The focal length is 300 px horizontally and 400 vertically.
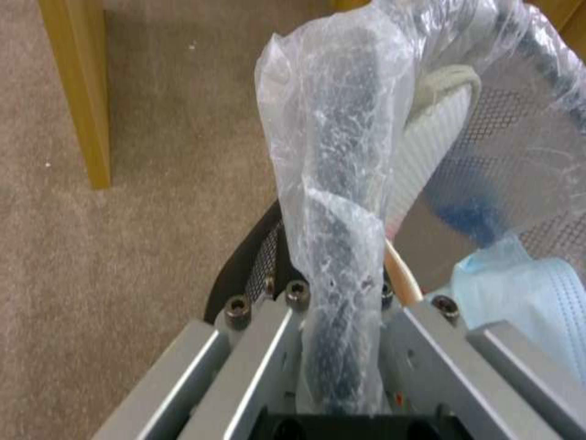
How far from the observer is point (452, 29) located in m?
0.11

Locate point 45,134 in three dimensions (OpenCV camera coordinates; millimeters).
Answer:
(-394, -105, 469)

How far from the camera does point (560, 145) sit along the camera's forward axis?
146 millimetres

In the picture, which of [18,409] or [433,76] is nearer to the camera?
[433,76]

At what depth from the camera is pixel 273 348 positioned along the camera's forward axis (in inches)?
3.15

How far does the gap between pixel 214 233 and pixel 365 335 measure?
386mm

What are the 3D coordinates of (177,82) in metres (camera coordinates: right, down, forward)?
(-0.227, -0.207, 0.587)

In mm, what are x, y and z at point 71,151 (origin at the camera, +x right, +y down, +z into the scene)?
(-349, -83, 463)

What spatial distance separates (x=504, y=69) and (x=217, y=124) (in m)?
0.50

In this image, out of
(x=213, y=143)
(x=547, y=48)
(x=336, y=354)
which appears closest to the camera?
(x=336, y=354)

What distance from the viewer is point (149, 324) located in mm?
370

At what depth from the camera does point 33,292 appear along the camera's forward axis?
1.193 ft

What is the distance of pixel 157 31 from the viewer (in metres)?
0.65

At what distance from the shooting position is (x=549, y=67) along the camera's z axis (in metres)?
0.12

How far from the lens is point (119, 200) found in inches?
17.24

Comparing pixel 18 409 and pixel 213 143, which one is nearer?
pixel 18 409

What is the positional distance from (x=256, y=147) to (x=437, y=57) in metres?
0.46

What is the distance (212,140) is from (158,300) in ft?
0.80

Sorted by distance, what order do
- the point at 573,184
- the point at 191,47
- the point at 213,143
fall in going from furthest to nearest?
the point at 191,47, the point at 213,143, the point at 573,184

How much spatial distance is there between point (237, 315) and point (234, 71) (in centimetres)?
62.5

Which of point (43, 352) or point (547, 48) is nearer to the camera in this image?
point (547, 48)

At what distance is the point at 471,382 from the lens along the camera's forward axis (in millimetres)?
68
